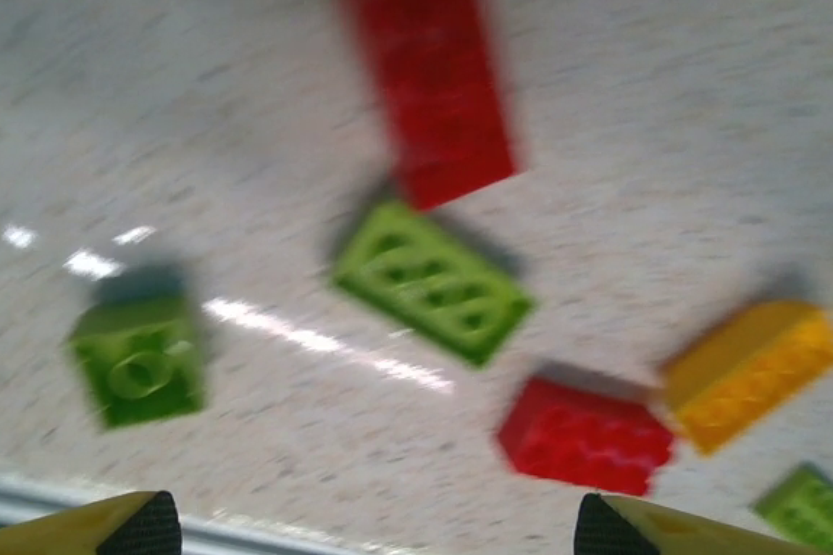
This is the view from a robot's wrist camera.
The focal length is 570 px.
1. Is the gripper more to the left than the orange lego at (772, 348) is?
yes
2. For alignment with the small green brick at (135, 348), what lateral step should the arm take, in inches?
left: 2.7 inches
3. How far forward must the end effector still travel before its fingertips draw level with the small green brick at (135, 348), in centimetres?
roughly 6.7 centimetres
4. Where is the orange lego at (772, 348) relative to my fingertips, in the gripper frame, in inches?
right: 5.5 inches / down: 1.1 inches / forward: 4.2 inches
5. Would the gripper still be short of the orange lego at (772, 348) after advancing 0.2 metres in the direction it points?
no
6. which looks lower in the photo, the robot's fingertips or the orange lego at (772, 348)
the robot's fingertips
